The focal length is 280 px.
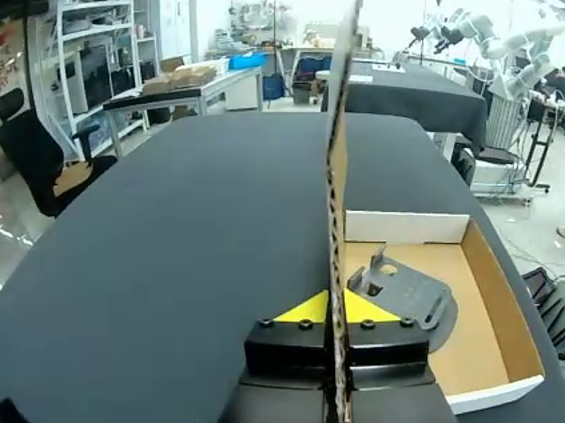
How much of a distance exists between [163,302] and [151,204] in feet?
0.64

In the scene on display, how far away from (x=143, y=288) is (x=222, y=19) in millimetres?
4921

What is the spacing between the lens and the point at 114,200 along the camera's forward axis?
42.7 centimetres

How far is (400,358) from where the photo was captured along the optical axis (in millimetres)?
69

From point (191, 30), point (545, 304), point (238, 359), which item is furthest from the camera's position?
point (191, 30)

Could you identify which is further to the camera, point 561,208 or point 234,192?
point 561,208

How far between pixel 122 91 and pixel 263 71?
2.18 meters

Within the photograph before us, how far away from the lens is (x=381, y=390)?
2.38 inches

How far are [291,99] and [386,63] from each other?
7.568ft

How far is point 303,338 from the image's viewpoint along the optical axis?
0.08 meters

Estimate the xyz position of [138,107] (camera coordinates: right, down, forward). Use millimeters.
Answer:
(-820, -544, 1333)

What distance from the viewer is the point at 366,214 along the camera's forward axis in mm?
288

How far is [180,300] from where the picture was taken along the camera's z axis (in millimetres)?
262

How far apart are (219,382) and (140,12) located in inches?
156.12

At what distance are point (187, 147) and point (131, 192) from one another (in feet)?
0.59

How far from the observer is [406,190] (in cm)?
38.4

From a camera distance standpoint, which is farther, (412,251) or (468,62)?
(468,62)

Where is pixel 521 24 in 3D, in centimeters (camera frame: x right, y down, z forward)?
(106.4, -88.0, 72.3)

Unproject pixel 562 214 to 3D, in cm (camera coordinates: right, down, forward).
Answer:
(203.0, 6.1, 129.8)

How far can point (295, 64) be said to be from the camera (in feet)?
12.22

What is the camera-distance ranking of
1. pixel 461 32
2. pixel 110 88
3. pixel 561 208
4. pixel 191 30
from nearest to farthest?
pixel 461 32 → pixel 561 208 → pixel 110 88 → pixel 191 30

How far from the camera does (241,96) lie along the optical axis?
130.67 inches

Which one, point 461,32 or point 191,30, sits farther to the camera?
point 191,30
